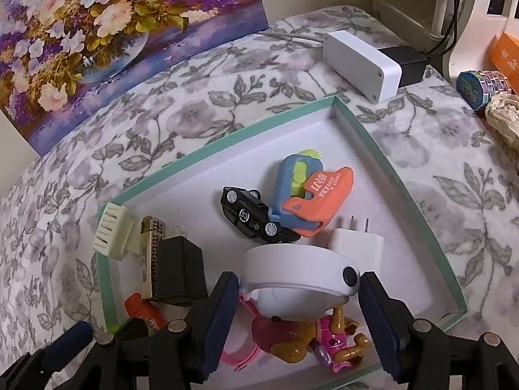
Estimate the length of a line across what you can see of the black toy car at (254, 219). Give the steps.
Physical size ≈ 3.0 cm
Edge pixels: (241, 232), (268, 207)
Size in the image = √((268 − 241)² + (232 − 207)²) = 37 px
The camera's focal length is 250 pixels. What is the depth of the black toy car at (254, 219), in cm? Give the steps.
Distance = focal length × physical size ÷ size in the image = 250 × 3.0 ÷ 37 = 20.3 cm
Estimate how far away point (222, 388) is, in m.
0.169
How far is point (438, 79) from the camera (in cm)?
27.0
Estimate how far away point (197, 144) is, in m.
0.270
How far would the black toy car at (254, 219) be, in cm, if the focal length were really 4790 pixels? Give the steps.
Distance = focal length × physical size ÷ size in the image = 4790 × 3.0 ÷ 37 = 388.4 cm
